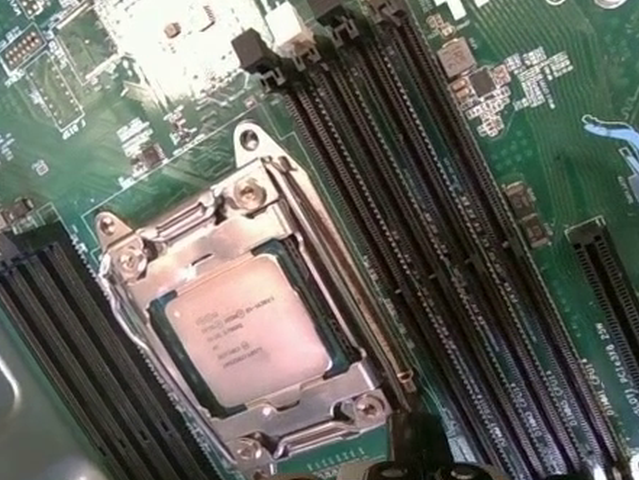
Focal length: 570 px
Say how much deeper the cpu cover at (277,226) sits than the green motherboard at (555,77). I need it in millimeters.
25 millimeters

Say how far the point at (212,470) is from the thin metal lever at (354,296). I need it in millimeters.
88 millimeters

how far away is the point at (315,208) from the point at (197,376)
I need it in millimeters.
67 millimeters

camera to the thin metal lever at (354,296) distance pls
I need it in millimeters.
155 millimeters

